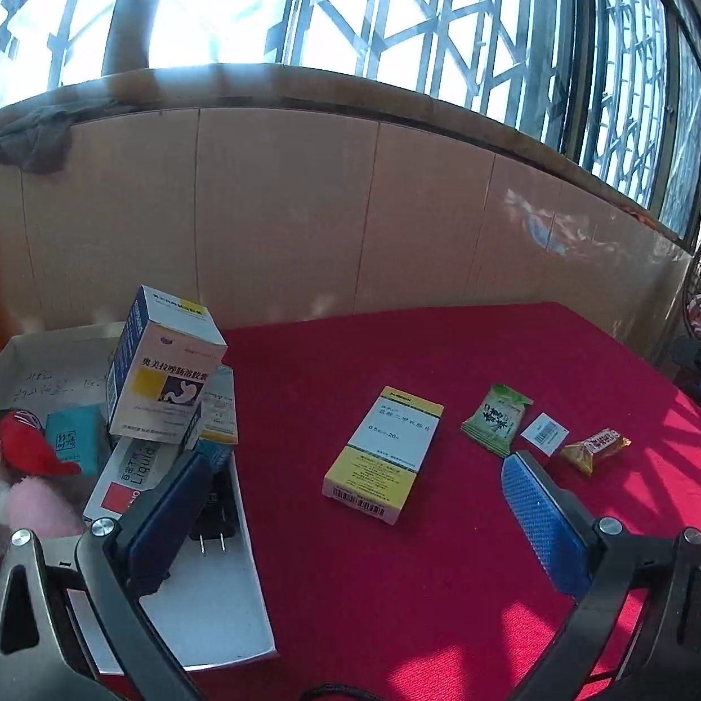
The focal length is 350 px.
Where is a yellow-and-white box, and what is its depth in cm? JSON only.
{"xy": [372, 476], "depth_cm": 22.3}
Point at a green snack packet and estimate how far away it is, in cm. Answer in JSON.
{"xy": [494, 425], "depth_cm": 29.3}
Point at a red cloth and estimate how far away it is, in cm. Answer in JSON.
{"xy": [434, 605], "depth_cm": 16.5}
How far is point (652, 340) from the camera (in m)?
1.39
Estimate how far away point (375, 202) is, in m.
0.39
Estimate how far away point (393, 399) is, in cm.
29.2
